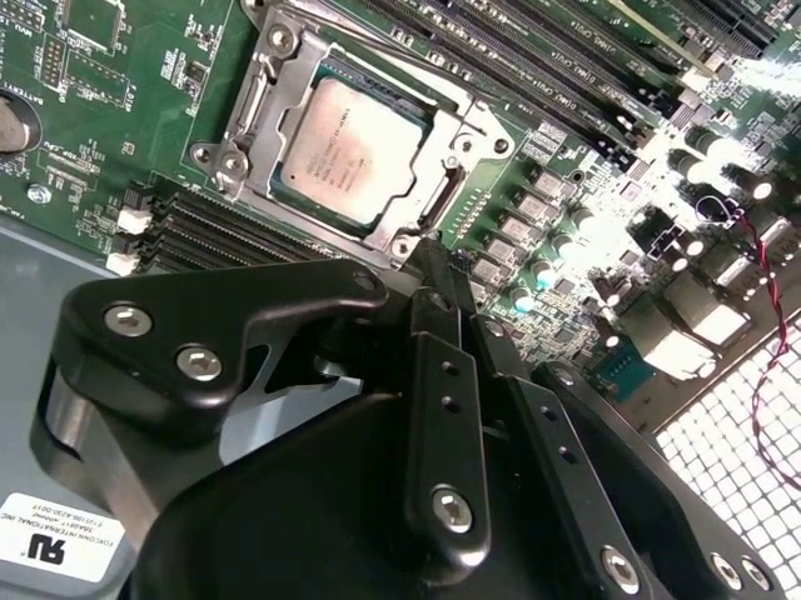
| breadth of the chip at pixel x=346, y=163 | 1.7 in |
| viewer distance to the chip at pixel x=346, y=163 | 6.9 in |
